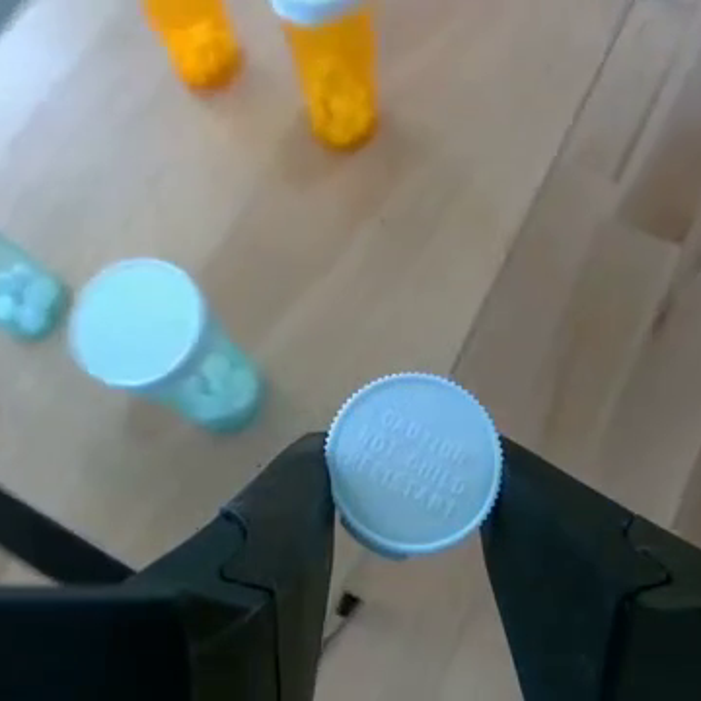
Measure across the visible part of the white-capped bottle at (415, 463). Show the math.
Actual size ≈ 2.6 cm
Opposite edges: (399, 375), (431, 551)
Apparent size = √((431 − 399)² + (551 − 375)²) = 179 px
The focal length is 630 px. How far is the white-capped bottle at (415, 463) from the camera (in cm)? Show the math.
Depth = focal length × actual size / apparent size = 630 × 2.6 / 179 = 9.2 cm
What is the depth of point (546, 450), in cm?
31.2
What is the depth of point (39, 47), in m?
0.218
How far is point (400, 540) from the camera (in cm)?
8.9
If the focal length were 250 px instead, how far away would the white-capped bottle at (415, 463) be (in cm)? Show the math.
Depth = focal length × actual size / apparent size = 250 × 2.6 / 179 = 3.6 cm
